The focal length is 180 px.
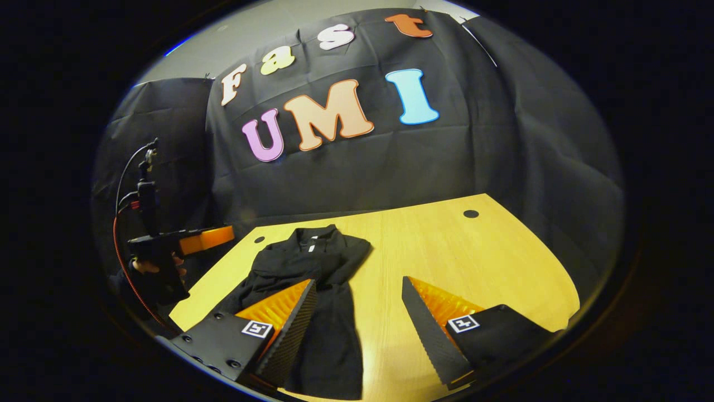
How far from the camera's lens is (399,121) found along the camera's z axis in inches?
25.43

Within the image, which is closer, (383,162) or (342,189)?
(383,162)

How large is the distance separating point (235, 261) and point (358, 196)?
639mm

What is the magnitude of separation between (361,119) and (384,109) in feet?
0.366

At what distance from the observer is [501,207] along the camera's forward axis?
1.615 ft

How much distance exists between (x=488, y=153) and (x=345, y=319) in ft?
2.766

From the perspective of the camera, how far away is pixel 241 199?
1.076 m

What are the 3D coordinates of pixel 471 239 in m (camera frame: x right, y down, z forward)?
(0.311, 0.061, 0.410)

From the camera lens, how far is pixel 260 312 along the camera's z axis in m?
0.089

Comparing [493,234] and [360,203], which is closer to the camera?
[493,234]

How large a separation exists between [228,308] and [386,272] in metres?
0.412

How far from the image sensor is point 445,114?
1.862 feet

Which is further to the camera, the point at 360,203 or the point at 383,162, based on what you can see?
the point at 360,203

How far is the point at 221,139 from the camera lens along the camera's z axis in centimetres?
90.8

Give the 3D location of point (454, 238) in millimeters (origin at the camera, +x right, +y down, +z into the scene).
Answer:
(272, 59, 439)

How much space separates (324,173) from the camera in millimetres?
858

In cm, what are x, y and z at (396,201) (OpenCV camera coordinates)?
(19.7, -9.1, 82.4)

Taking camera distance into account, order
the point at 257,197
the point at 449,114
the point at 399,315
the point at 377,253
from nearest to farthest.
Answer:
the point at 399,315, the point at 377,253, the point at 449,114, the point at 257,197

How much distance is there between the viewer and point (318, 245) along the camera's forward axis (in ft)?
1.890

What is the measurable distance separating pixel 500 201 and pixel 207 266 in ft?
5.784

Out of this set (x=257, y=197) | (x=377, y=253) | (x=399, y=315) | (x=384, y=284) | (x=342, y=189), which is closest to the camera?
(x=399, y=315)

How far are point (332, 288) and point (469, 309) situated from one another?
34.3 cm

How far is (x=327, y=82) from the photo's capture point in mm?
614
